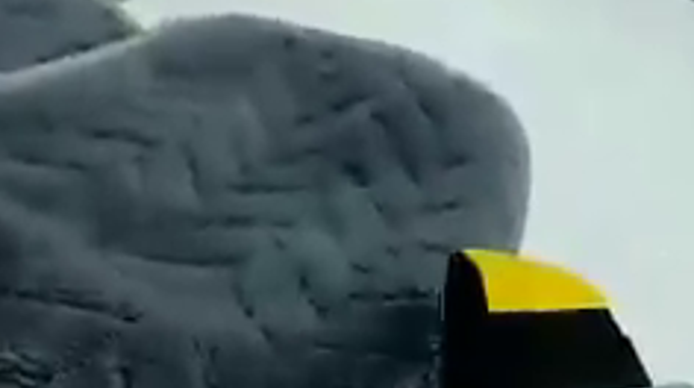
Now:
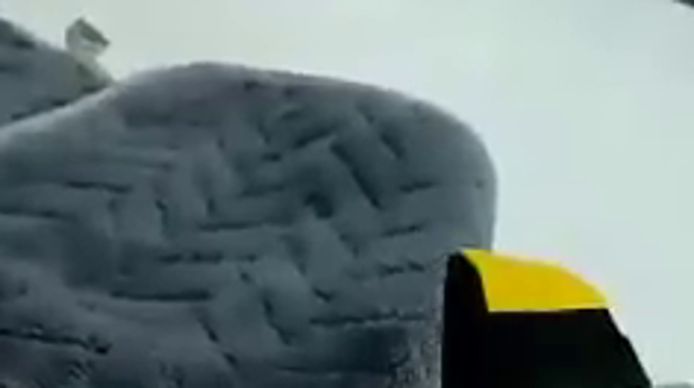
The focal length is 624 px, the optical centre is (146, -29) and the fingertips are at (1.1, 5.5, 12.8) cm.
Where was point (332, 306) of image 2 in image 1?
[370, 282]
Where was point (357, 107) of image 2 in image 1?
[396, 72]
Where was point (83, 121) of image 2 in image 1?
[110, 69]
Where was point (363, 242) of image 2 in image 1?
[400, 215]
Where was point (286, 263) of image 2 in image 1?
[322, 233]
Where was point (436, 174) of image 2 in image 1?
[472, 149]
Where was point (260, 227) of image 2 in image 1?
[294, 192]
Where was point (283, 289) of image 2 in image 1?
[319, 262]
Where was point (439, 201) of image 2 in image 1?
[475, 177]
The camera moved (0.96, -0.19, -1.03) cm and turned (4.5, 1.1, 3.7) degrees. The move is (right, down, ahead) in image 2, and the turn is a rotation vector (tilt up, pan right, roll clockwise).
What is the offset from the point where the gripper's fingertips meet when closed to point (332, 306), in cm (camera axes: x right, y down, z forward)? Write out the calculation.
Match in image 1: (370, 282)
Lens distortion: too large to triangulate
Estimated depth: about 12.7 cm
Right of the camera: about 4.4 cm
Down from the camera: about 7.9 cm
Offset = (right, down, depth) - fingertips = (4.4, 7.9, 12.7) - (1.1, 5.5, 12.8) = (3.3, 2.4, -0.1) cm
Is that point where the fingertips would close? no
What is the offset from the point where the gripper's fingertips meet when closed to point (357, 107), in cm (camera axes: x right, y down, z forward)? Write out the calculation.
Match in image 1: (396, 72)
Lens distortion: too large to triangulate
Estimated depth: about 19.8 cm
Right of the camera: about 7.1 cm
Down from the camera: about 4.6 cm
Offset = (right, down, depth) - fingertips = (7.1, 4.6, 19.8) - (1.1, 5.5, 12.8) = (6.0, -0.9, 7.0) cm
Is that point where the fingertips would close? no
